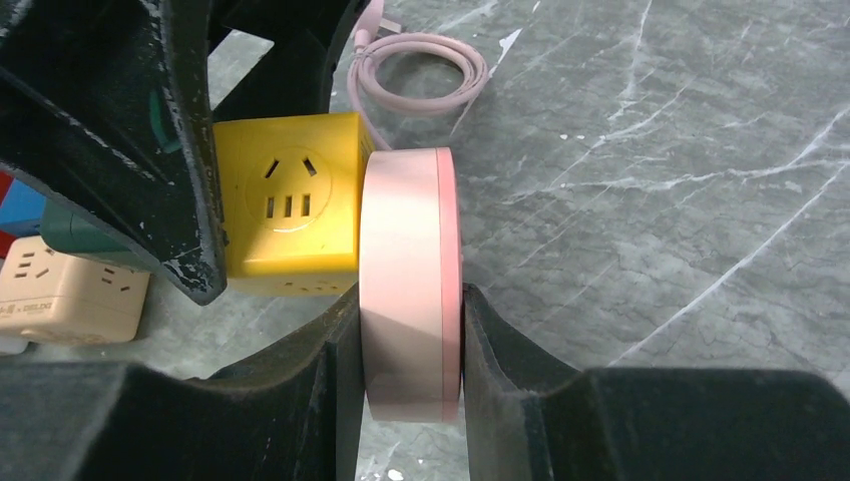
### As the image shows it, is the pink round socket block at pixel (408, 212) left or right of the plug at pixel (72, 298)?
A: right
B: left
A: right

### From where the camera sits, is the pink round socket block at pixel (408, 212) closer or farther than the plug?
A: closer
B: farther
A: closer

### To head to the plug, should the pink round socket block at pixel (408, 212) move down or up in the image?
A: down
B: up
A: down

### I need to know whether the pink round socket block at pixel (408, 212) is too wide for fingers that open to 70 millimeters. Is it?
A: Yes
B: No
B: No

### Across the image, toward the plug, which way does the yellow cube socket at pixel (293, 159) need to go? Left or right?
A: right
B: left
B: left

